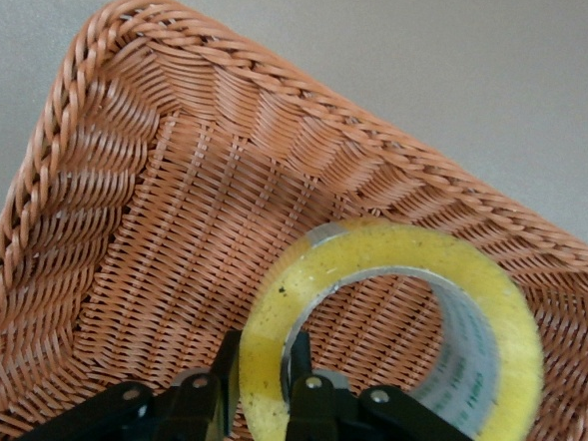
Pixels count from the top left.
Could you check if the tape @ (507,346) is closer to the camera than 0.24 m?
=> Yes
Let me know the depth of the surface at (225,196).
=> 0.237 m
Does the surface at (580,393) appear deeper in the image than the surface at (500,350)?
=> Yes
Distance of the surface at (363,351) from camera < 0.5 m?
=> Yes
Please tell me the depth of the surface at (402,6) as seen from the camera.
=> 0.232 m
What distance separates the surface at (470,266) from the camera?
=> 0.139 m
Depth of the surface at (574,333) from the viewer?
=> 0.250 m
